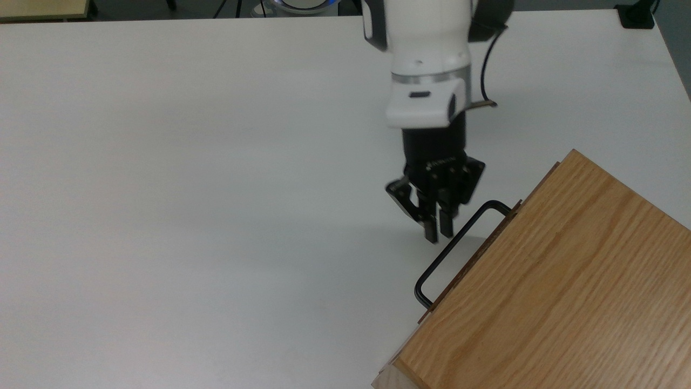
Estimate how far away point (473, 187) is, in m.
0.616
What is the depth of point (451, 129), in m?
0.538
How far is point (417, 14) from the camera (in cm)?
47.7
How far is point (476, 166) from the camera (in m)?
0.606
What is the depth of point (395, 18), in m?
0.493
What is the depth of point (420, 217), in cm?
59.7
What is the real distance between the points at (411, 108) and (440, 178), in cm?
13.6
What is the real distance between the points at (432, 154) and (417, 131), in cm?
3.2
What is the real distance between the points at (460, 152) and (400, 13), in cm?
17.1
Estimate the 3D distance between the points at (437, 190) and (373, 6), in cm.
22.6
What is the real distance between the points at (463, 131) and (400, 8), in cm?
15.7
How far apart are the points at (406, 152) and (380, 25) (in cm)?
14.8
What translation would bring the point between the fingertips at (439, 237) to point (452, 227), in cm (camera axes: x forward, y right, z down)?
-1.3, 1.4, -1.5
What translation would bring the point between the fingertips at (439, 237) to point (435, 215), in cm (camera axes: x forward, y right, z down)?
-3.3, -1.1, -3.0
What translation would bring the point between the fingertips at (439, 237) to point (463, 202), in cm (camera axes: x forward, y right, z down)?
-2.3, 2.8, -4.7
